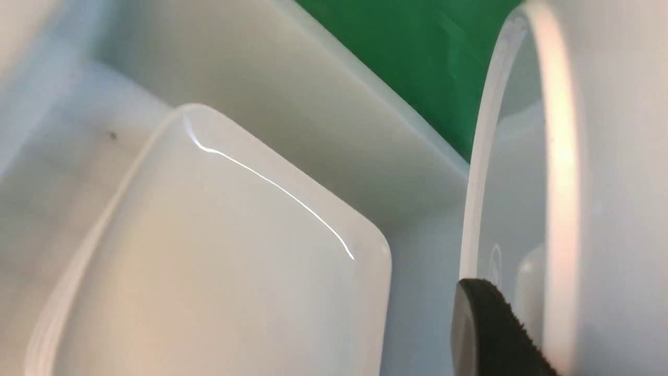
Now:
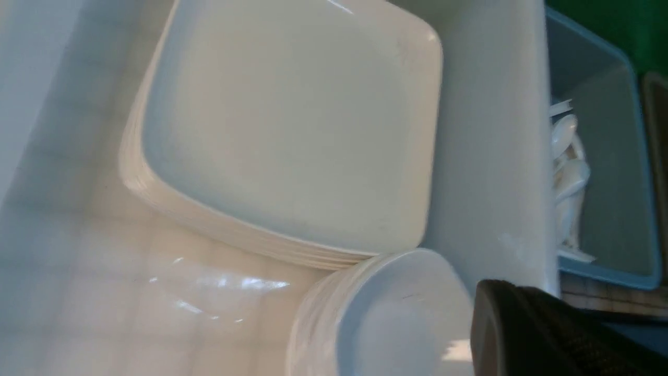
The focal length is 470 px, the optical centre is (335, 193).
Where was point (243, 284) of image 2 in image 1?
out of view
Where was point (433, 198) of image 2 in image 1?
out of view
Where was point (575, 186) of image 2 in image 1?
out of view
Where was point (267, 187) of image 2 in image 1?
out of view
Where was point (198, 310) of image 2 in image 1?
out of view
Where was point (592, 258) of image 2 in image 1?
out of view
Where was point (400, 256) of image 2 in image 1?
out of view
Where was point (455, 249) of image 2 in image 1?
out of view
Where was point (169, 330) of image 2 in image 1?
out of view
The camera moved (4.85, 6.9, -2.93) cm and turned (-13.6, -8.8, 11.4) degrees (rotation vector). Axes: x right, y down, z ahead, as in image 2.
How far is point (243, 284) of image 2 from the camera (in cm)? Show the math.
Same point in image 1: out of view, so can't triangulate
Depth ≈ 38.7 cm
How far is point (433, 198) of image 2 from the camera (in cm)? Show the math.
Same point in image 1: out of view, so can't triangulate
Depth ≈ 43.8 cm
